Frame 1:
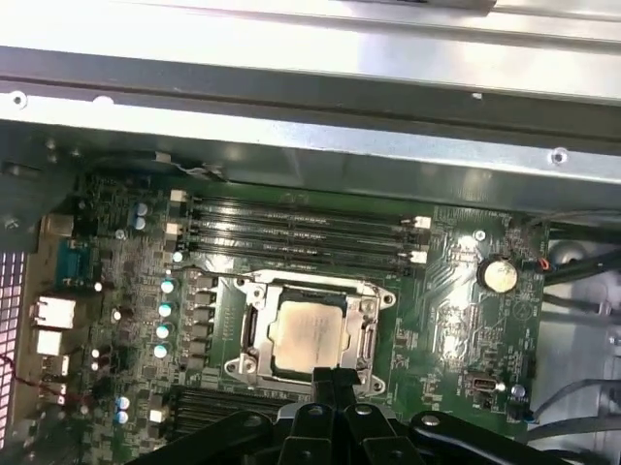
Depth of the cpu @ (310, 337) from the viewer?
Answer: 240 mm.
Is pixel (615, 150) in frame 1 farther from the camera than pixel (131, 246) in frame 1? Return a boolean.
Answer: False
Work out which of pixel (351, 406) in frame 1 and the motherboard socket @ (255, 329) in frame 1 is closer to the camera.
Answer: Pixel (351, 406) in frame 1.
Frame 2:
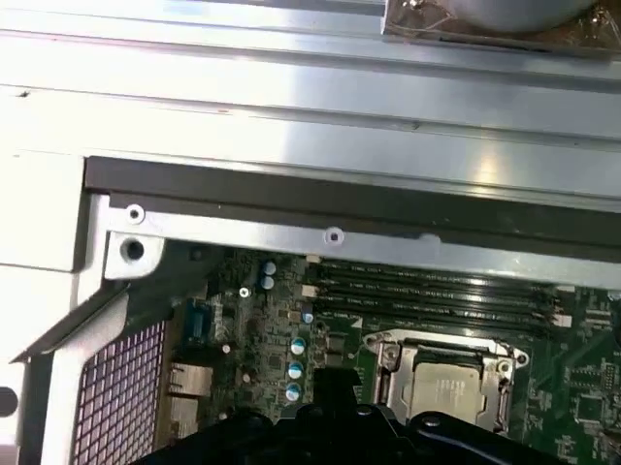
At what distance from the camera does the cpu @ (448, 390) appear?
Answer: 233 mm.
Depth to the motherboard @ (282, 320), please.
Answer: 246 mm.
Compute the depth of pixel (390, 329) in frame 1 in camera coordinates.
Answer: 246 mm.
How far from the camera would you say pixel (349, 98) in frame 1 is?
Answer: 96 mm.
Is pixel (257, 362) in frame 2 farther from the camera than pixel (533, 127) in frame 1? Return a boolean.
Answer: True
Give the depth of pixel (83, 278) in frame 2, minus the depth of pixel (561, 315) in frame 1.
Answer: -159 mm.
